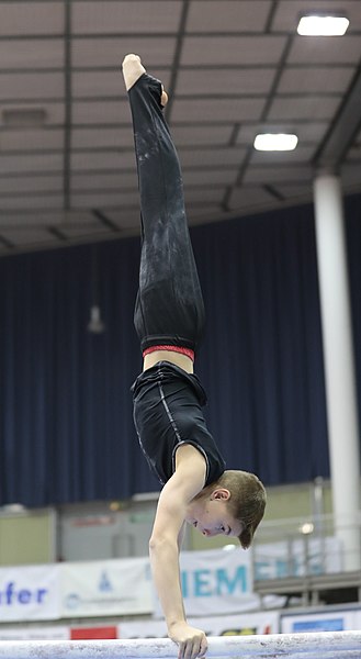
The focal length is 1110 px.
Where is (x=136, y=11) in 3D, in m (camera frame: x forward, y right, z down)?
(11.94, -0.47, -3.41)

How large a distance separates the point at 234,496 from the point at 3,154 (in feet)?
37.1

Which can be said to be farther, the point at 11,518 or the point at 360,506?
the point at 11,518

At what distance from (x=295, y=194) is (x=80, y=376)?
4.51 meters

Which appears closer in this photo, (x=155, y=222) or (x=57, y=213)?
(x=155, y=222)

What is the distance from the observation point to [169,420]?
4.45 m

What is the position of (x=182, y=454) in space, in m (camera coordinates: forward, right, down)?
(4.27, 0.01, 0.48)

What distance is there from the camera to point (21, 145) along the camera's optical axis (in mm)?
14711

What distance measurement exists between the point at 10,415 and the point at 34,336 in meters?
1.37

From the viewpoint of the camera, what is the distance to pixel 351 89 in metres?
13.8

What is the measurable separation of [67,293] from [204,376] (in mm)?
2868

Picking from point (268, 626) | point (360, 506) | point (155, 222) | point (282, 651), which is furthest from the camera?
point (360, 506)

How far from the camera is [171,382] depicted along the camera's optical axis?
182 inches

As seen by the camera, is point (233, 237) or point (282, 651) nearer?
point (282, 651)

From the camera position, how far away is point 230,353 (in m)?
17.2

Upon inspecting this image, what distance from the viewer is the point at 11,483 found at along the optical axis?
17859mm

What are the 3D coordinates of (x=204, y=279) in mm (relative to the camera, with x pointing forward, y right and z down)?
(17641, 383, -793)

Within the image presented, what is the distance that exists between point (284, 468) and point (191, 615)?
3.76m

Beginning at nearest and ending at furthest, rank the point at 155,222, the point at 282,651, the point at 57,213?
1. the point at 282,651
2. the point at 155,222
3. the point at 57,213

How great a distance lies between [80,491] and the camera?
17.5 meters

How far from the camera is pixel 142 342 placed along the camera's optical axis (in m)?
4.80

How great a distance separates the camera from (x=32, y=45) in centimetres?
1238

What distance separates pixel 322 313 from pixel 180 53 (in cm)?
458
